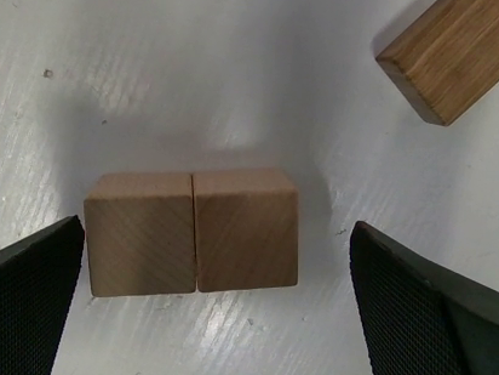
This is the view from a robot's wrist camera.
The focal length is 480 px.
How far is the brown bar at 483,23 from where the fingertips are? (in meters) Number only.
0.105

